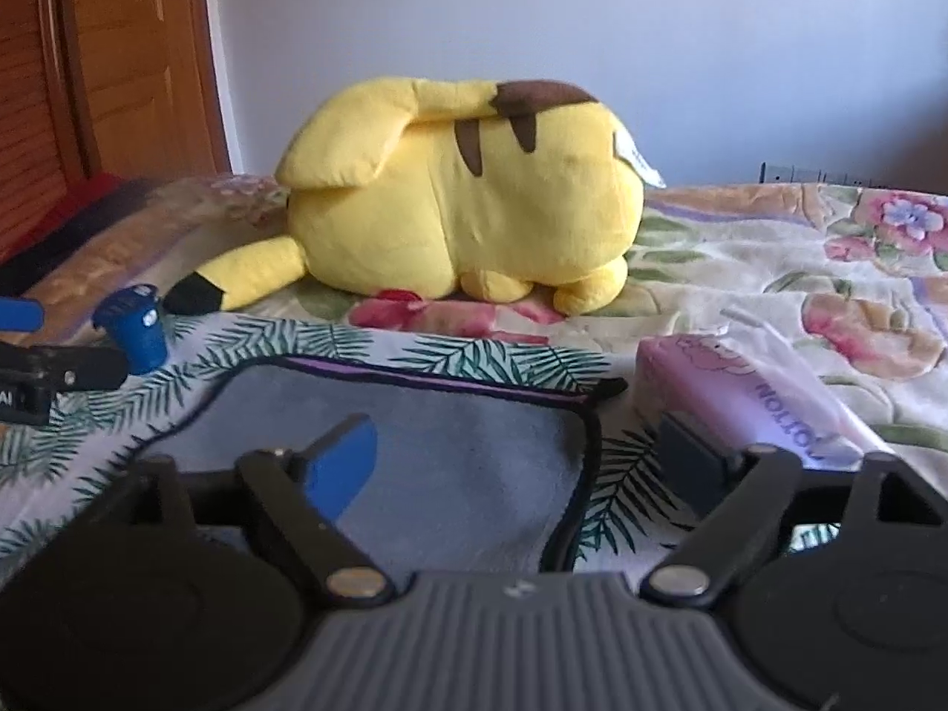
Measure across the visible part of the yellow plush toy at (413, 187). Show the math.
Physical size ≈ 21.4 cm
Opposite edges: (413, 292), (414, 79)
Apparent size = √((414 - 413)² + (292 - 79)²) = 213 px
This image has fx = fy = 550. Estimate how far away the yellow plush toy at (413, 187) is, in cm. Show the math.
Distance from the camera = focal length · physical size / apparent size = 550 · 21.4 / 213 = 55.3 cm
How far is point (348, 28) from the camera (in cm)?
145.1
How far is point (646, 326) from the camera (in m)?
0.501
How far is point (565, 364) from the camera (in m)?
0.422
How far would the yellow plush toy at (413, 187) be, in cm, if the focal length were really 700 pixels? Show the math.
Distance from the camera = focal length · physical size / apparent size = 700 · 21.4 / 213 = 70.3 cm
